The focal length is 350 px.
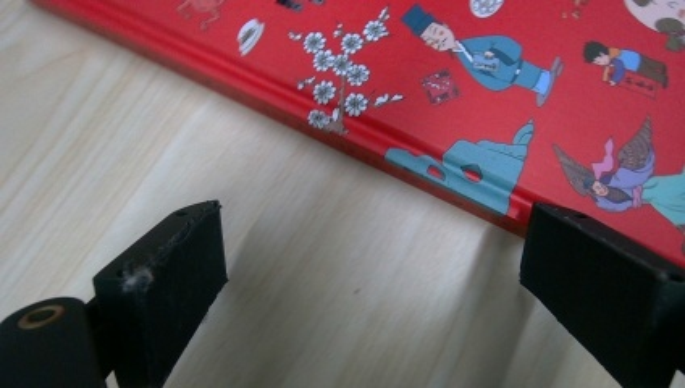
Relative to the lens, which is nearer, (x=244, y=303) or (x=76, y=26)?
(x=244, y=303)

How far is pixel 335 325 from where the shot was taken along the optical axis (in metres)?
0.101

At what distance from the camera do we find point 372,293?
4.06 inches

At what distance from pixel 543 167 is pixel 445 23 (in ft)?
0.183

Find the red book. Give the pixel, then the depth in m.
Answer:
(501,97), 0.108 m

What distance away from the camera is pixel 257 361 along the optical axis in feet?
0.325

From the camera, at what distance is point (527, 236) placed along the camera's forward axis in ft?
0.286

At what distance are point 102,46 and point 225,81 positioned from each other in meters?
0.053

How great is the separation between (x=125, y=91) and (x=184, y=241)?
0.262ft

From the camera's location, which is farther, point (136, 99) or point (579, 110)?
point (136, 99)

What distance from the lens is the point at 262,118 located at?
0.381 feet

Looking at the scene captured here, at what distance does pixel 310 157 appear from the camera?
0.113 meters

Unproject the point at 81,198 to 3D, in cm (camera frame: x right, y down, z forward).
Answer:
(-8.3, 0.1, 11.1)

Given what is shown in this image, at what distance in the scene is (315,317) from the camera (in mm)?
102

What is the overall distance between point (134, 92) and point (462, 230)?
0.117m

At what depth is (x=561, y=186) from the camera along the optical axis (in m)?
0.091

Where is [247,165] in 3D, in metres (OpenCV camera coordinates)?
(-0.030, -0.009, 0.112)
